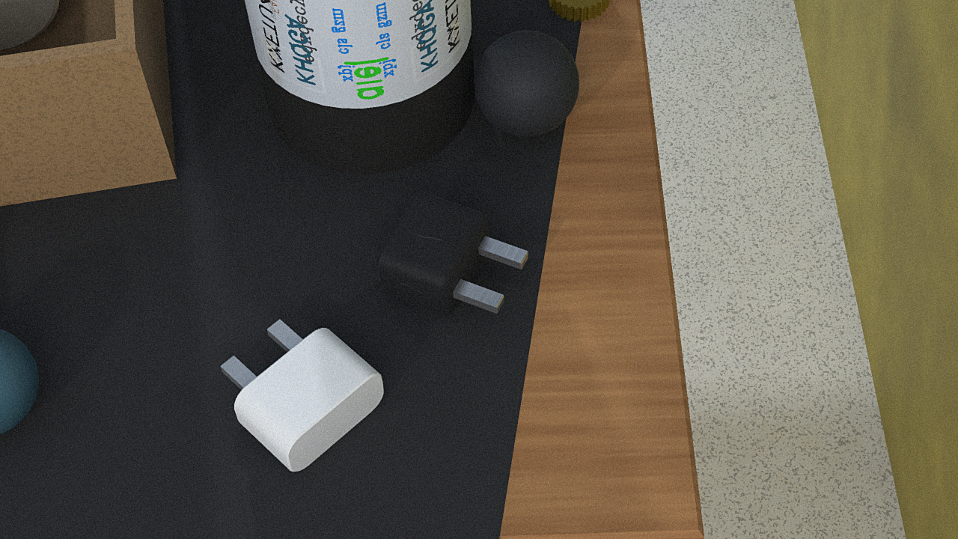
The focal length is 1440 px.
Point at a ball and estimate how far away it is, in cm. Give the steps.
Position in the image: (526, 83)
Edges: (489, 120), (564, 45)
Span in pixels = sqrt((564 - 489)^2 + (120 - 45)^2) = 106 px
Physical span ≈ 4.2 cm
Distance = focal length * physical span / span in pixels = 1440 * 4.2 / 106 = 57.1 cm
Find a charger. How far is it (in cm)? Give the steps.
Position in the image: (304, 394)
Edges: (248, 429), (347, 345)
Span in pixels = sqrt((347 - 248)^2 + (429 - 345)^2) = 130 px
Physical span ≈ 4.6 cm
Distance = focal length * physical span / span in pixels = 1440 * 4.6 / 130 = 51.0 cm
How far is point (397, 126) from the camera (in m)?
0.569
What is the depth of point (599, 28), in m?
0.634
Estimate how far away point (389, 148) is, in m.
0.578
